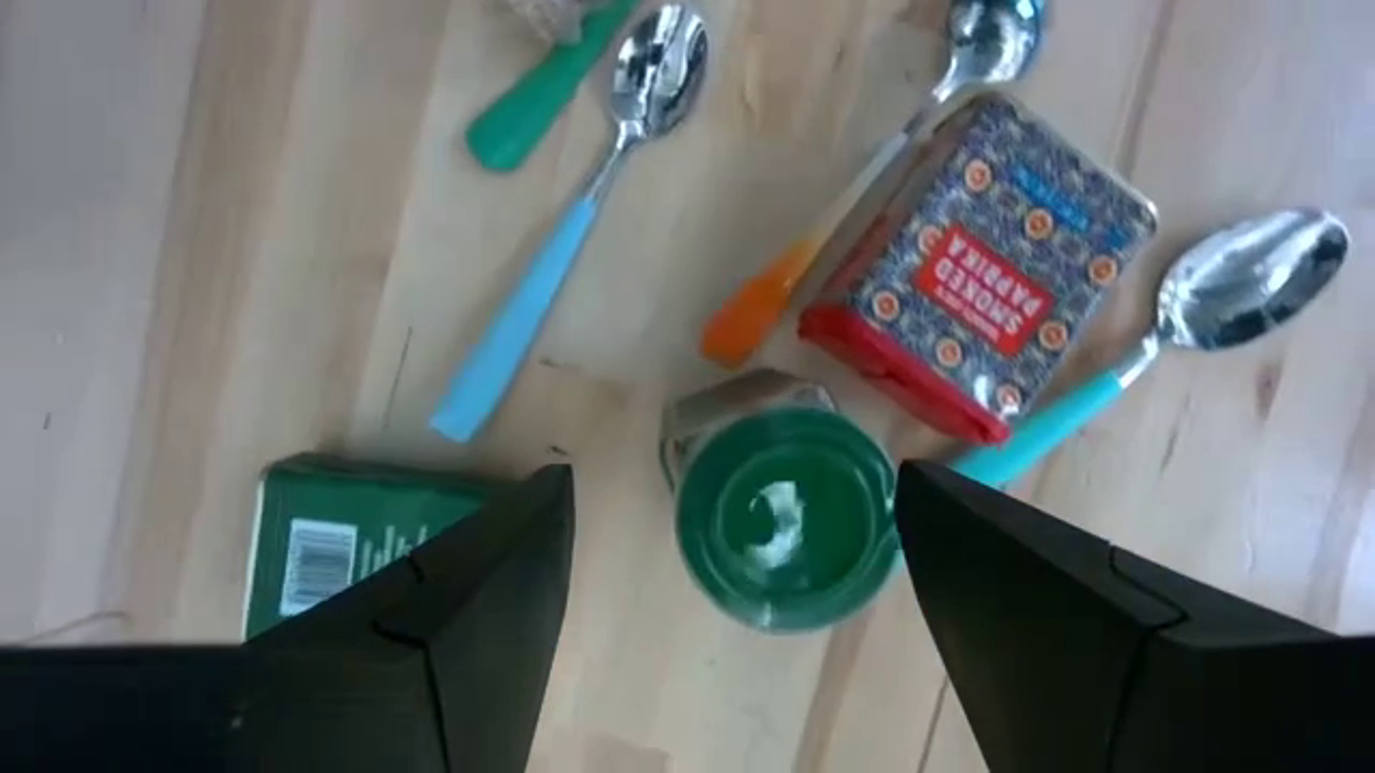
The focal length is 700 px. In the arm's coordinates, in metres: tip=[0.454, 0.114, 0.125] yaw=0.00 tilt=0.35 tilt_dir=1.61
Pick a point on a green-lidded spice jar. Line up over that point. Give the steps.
Green-lidded spice jar: at (785, 522)
Where the gripper would land: (743, 480)
Gap right in the image ≈ 0.008 m
Gap up in the image ≈ -0.008 m
Image right, in the arm's axes = (cos(yaw), sin(yaw)) = (cos(0.00), sin(0.00)) = (1.000, 0.000)
Image up, in the arm's axes = (-sin(yaw), cos(yaw)) = (0.000, 1.000)
Move = gap right * image right + gap up * image up = 0.008 * (1.000, 0.000) + (-0.008) * (0.000, 1.000) = (0.008, -0.008) m
New position = tip + move = (0.454, 0.114) + (0.008, -0.008) = (0.462, 0.106) m
Distance to move = sqrt(0.008^2 + (-0.008)^2) = 0.011 m
Lined up to begin with (within 0.02 m)? 0.011 < 0.02, so yes
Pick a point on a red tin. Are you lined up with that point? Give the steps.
Red tin: at (985, 254)
Where the gripper would land: (743, 480)
Gap right in the image ≈ 0.071 m
Gap up in the image ≈ 0.054 m
Image right, in the arm's axes = (cos(yaw), sin(yaw)) = (cos(0.00), sin(0.00)) = (1.000, 0.000)
Image up, in the arm's axes = (-sin(yaw), cos(yaw)) = (0.000, 1.000)
Move = gap right * image right + gap up * image up = 0.071 * (1.000, 0.000) + 0.054 * (0.000, 1.000) = (0.071, 0.054) m
New position = tip + move = (0.454, 0.114) + (0.071, 0.054) = (0.525, 0.168) m
Distance to move = sqrt(0.071^2 + 0.054^2) = 0.089 m
Lined up (within 0.02 m)? 0.089 >= 0.02, so no
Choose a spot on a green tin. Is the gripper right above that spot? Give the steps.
Green tin: at (344, 557)
Where the gripper would land: (743, 480)
Gap right in the image ≈ -0.114 m
Gap up in the image ≈ -0.034 m
Image right, in the arm's axes = (cos(yaw), sin(yaw)) = (cos(0.00), sin(0.00)) = (1.000, 0.000)
Image up, in the arm's axes = (-sin(yaw), cos(yaw)) = (0.000, 1.000)
Move = gap right * image right + gap up * image up = -0.114 * (1.000, 0.000) + (-0.034) * (0.000, 1.000) = (-0.114, -0.034) m
New position = tip + move = (0.454, 0.114) + (-0.114, -0.034) = (0.340, 0.080) m
Distance to move = sqrt((-0.114)^2 + (-0.034)^2) = 0.119 m
Lined up (within 0.02 m)? 0.119 >= 0.02, so no
